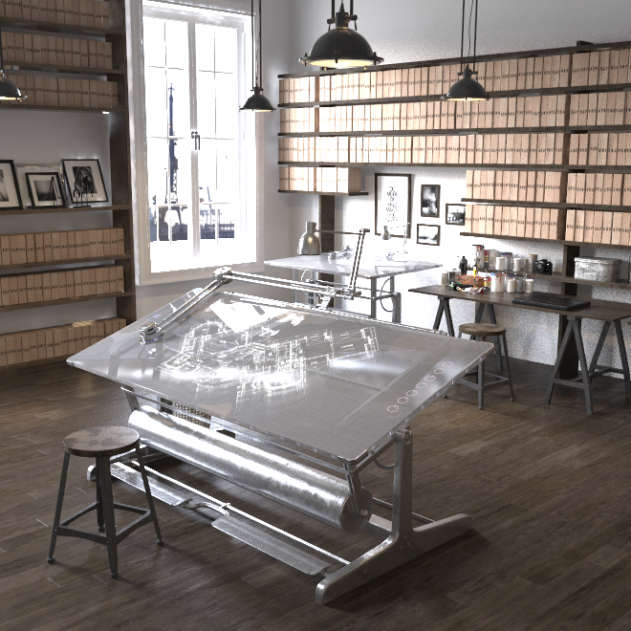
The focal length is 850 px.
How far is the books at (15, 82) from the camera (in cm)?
656.2
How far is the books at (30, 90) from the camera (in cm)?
666.1
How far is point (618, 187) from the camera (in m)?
5.910
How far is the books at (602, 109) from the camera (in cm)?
594.6
